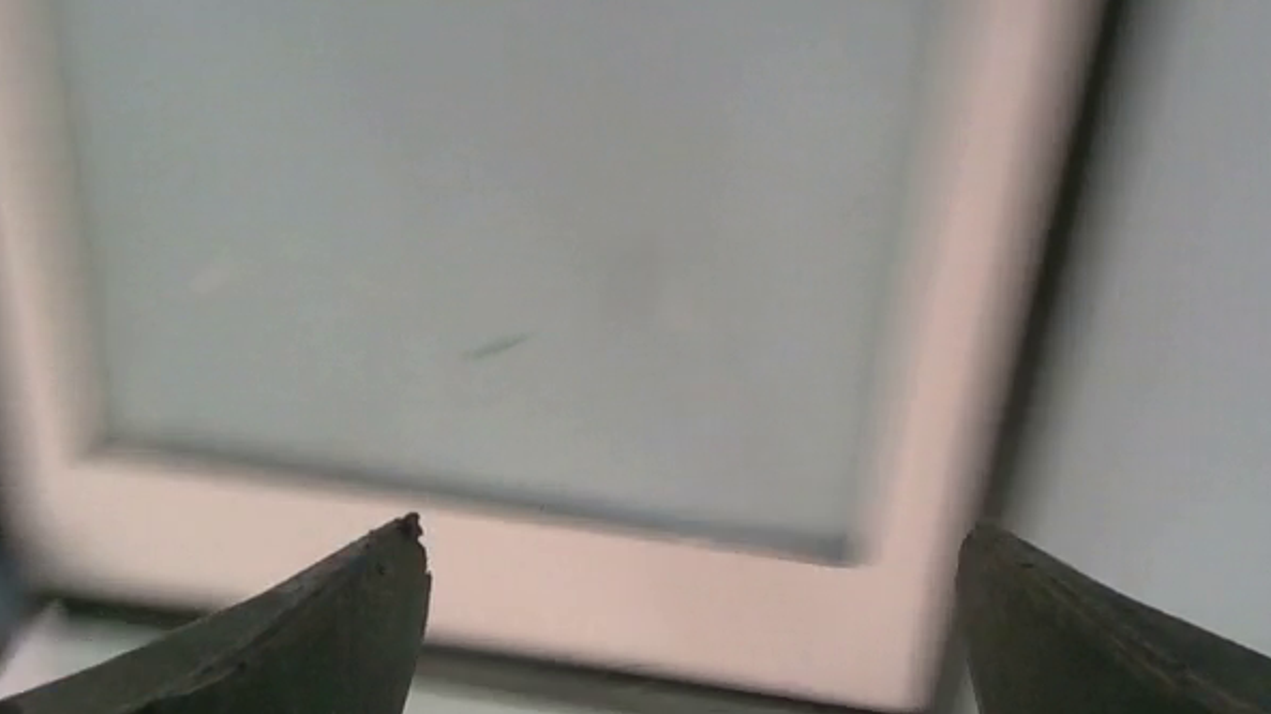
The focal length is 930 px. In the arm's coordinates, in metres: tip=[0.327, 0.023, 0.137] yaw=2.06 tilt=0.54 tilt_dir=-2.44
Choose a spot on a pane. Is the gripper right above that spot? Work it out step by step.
Pane: at (494, 157)
Where the gripper would land: (747, 338)
Gap right in the picture ~ -0.071 m
Gap up in the picture ~ 0.049 m
Picture right, in the arm's axes = (cos(yaw), sin(yaw)) = (cos(2.06), sin(2.06)) = (-0.470, 0.883)
Picture up, in the arm's axes = (-sin(yaw), cos(yaw)) = (-0.883, -0.470)
Move = gap right * picture right + gap up * picture up = -0.071 * (-0.470, 0.883) + 0.049 * (-0.883, -0.470) = (-0.010, -0.086) m
Target = tip + move = (0.327, 0.023) + (-0.010, -0.086) = (0.317, -0.063) m
Length of the move = sqrt((-0.010)**2 + (-0.086)**2) = 0.087 m
Lined up (within 0.02 m)? 0.087 >= 0.02, so no
